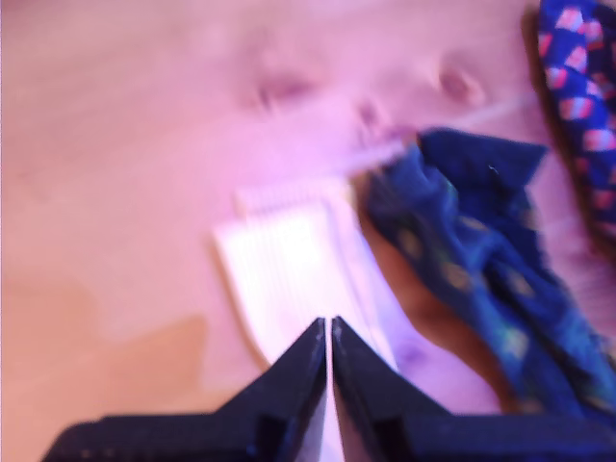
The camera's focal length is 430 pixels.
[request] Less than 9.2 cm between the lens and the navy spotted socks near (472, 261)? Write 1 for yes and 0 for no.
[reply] 0
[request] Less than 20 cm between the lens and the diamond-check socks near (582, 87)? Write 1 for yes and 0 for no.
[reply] 0
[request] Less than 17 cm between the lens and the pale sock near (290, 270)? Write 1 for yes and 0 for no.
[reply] 0
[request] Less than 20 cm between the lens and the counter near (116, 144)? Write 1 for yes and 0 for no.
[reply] 0
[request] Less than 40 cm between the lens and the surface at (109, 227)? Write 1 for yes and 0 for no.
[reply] 1
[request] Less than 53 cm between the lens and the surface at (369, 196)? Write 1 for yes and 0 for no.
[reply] 1
